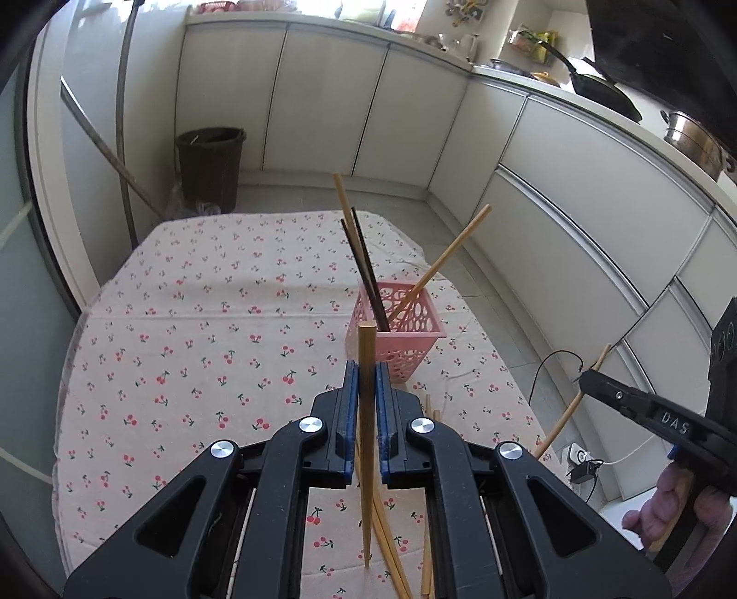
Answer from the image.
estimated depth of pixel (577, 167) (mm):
585
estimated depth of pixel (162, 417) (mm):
220
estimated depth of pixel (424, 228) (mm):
1211
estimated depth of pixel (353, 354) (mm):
322
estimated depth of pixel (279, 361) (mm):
313
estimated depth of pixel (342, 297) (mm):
408
